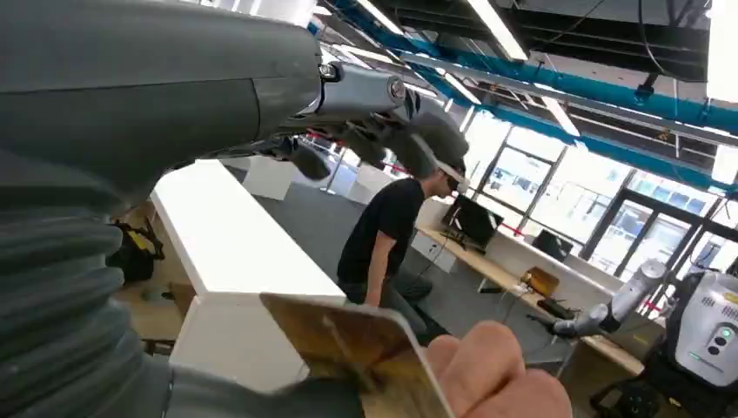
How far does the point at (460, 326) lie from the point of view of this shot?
9.2 feet
